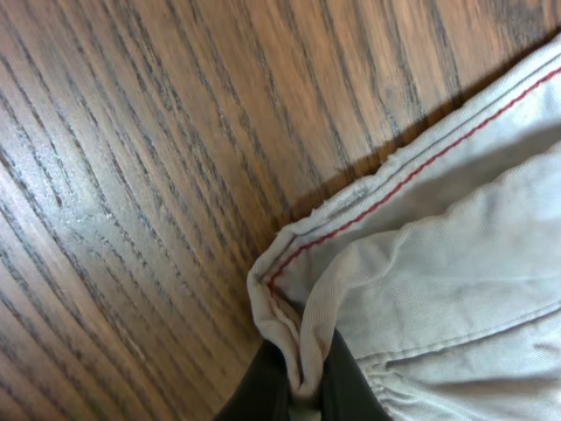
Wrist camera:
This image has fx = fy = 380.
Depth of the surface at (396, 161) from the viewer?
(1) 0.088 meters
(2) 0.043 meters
1
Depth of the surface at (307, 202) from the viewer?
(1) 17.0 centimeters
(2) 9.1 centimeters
2
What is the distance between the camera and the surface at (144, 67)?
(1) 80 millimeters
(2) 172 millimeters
1
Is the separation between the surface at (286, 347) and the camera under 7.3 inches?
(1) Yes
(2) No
1
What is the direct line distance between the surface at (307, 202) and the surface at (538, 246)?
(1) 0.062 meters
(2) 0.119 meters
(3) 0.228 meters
1
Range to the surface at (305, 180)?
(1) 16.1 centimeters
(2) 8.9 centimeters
2
